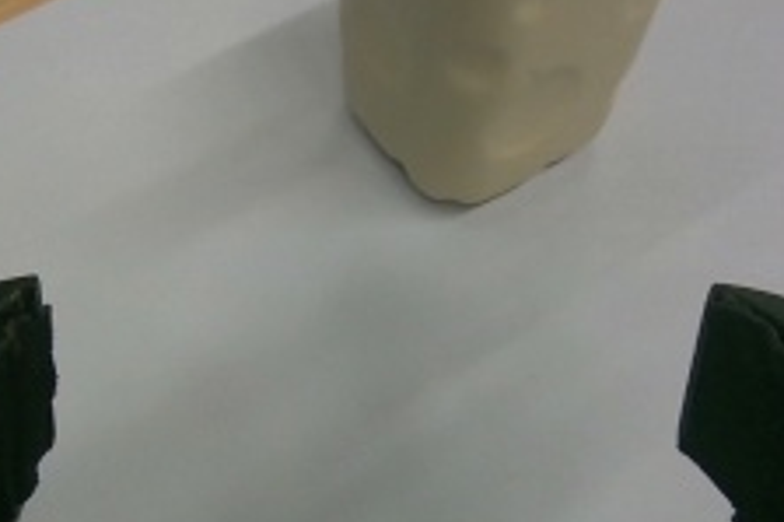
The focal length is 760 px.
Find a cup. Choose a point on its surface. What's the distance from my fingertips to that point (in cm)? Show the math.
Where the fingertips would meet: at (366, 338), depth ≈ 11.2 cm
Cup: at (509, 22), depth ≈ 19.5 cm
Forward = object depth − fingertip depth = 19.5 − 11.2 = 8.3 cm
Right of the fingertips ≈ 4.5 cm
Down from the fingertips ≈ -7.7 cm
Total distance = √(forward² + right² + down²) = √(8.3² + 4.5² + (-7.7)²) = 12.2 cm
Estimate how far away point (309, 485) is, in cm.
23.2
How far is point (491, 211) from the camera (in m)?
0.275
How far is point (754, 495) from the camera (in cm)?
8.2
